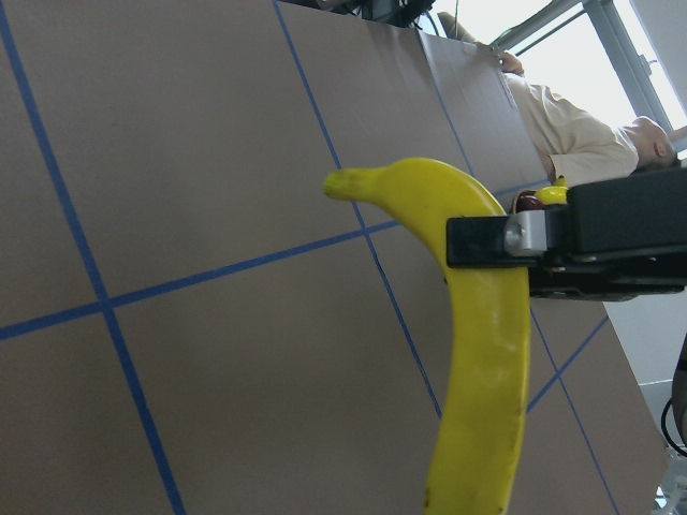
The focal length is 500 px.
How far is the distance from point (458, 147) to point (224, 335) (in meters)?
0.702

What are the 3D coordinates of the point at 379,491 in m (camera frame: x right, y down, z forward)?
(0.044, 0.287, 0.615)

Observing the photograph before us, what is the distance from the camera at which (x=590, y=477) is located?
98.0cm

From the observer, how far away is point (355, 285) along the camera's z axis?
0.702 metres

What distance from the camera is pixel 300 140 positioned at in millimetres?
721

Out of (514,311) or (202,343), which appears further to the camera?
(202,343)

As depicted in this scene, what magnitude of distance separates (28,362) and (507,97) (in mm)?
1261

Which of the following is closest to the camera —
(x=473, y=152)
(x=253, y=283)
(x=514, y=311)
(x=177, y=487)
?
(x=514, y=311)

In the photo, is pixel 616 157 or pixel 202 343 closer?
pixel 202 343

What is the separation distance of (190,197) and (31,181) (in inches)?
6.19

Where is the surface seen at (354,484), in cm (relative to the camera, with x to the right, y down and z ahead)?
(1.3, 26.8, 59.3)

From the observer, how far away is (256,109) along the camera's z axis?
26.75 inches

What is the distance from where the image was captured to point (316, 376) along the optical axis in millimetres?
605

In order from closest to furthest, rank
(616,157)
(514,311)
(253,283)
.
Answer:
(514,311)
(253,283)
(616,157)

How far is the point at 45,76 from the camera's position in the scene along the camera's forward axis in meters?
0.496

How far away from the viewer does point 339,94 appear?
2.689ft

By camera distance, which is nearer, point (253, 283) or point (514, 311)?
point (514, 311)

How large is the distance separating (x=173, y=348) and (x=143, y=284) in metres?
0.070

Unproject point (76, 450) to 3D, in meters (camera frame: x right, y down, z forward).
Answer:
(-0.222, 0.159, 0.413)

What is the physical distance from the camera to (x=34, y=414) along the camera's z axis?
0.401m

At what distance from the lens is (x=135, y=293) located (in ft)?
1.605

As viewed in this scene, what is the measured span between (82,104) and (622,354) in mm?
1326

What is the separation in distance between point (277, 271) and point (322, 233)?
105 mm
